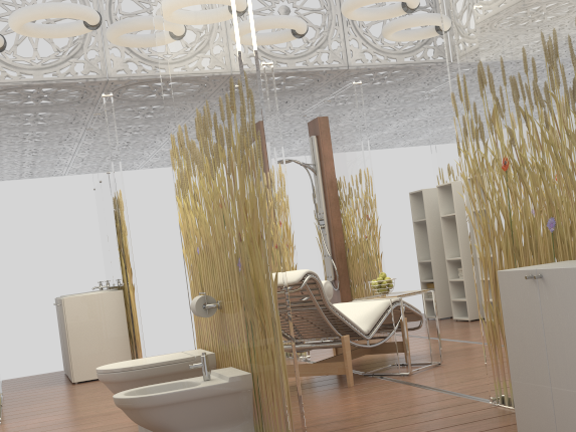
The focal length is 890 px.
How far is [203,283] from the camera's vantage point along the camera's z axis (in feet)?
16.3

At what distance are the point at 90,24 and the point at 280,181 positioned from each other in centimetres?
202

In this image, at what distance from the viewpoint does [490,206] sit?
4356 mm

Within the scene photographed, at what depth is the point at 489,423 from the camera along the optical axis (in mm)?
4101

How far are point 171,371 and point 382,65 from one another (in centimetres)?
558

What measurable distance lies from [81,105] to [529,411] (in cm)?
726

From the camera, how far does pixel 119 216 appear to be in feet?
27.1

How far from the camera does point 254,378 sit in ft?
13.5

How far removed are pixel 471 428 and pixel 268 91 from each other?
4.51 meters

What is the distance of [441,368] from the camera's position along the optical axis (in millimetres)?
6103

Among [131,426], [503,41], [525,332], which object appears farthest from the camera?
[131,426]

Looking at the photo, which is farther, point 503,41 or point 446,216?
point 446,216

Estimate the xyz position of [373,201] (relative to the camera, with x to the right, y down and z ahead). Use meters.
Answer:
(0.88, -0.15, 9.10)

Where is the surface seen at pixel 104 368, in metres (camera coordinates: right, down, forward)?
(-0.98, 0.82, 4.83)

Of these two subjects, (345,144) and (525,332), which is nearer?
(525,332)

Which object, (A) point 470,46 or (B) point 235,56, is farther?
(A) point 470,46

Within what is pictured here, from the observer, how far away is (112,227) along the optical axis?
28.4ft

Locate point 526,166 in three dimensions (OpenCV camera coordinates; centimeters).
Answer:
(109, -23, 401)

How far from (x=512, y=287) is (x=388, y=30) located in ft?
19.0

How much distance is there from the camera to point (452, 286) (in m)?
9.49

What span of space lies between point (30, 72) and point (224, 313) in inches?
189

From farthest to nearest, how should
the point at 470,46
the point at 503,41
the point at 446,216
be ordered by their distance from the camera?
the point at 446,216 → the point at 470,46 → the point at 503,41

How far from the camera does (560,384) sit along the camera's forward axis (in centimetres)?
328
